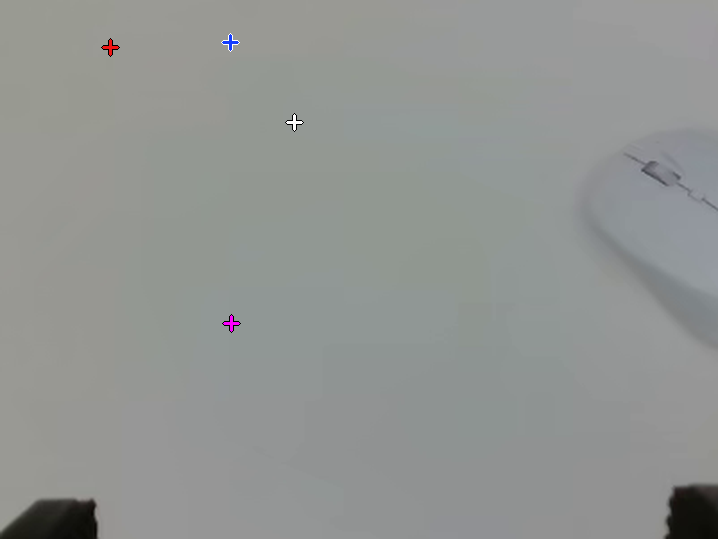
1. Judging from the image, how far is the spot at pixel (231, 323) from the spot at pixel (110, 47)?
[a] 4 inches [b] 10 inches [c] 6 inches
[c]
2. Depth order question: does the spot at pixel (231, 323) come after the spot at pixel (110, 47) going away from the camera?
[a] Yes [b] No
[b]
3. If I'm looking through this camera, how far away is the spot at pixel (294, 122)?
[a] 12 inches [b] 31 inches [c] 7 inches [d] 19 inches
[d]
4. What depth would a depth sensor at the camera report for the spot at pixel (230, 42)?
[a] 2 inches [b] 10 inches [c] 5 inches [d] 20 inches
[d]
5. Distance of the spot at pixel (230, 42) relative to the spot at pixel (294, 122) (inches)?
2 inches
